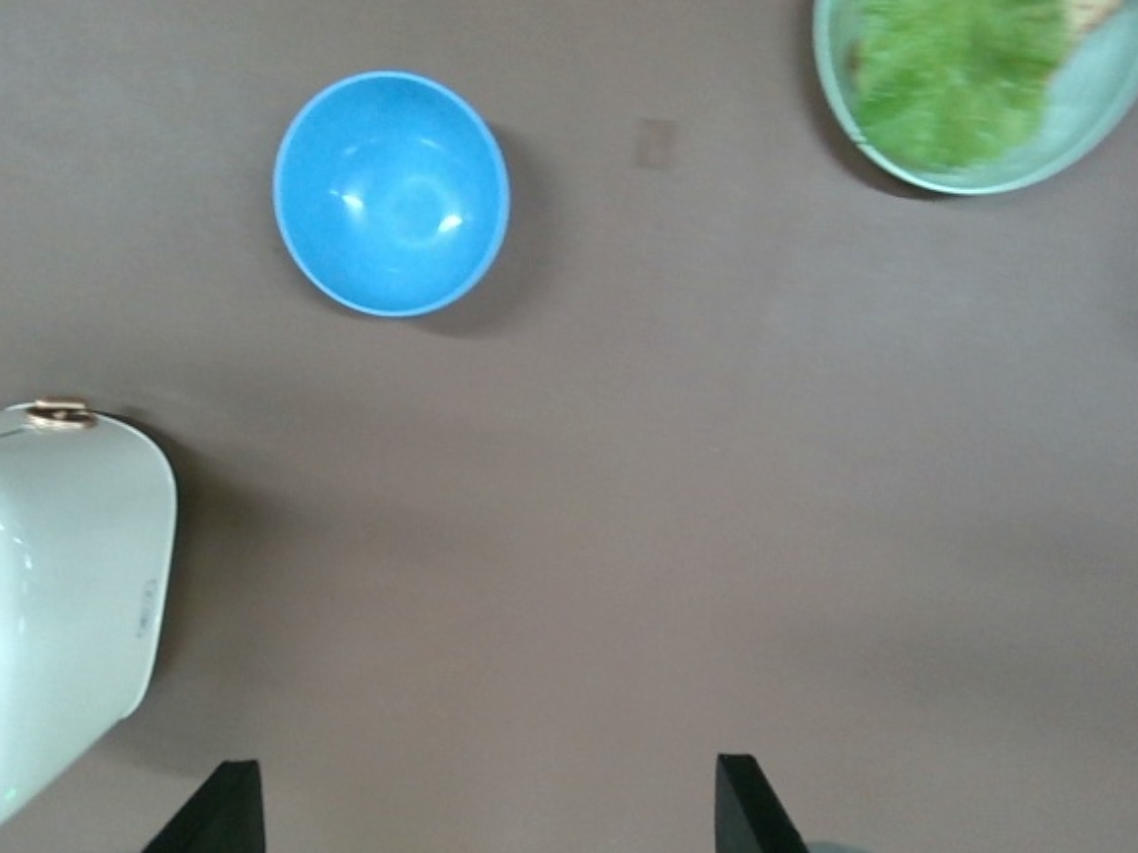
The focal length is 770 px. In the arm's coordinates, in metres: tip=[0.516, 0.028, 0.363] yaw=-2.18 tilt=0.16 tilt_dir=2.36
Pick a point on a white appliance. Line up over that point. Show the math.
White appliance: pixel (42, 508)
Spot straight below the gripper: (540, 439)
Offset right in the picture: about -0.257 m
Offset up in the picture: about -0.006 m
Picture right, in the arm's axes = (cos(yaw), sin(yaw)) = (cos(-2.18), sin(-2.18)) = (-0.572, -0.820)
Picture up, in the arm's axes = (-sin(yaw), cos(yaw)) = (0.820, -0.572)
Move = offset right * picture right + offset up * picture up = -0.257 * (-0.572, -0.820) + (-0.006) * (0.820, -0.572) = (0.142, 0.214) m
Target = tip + move = (0.516, 0.028) + (0.142, 0.214) = (0.658, 0.242) m
Distance to move = sqrt(0.142^2 + 0.214^2) = 0.257 m
Lined up already (within 0.02 m)? 0.257 >= 0.02, so no
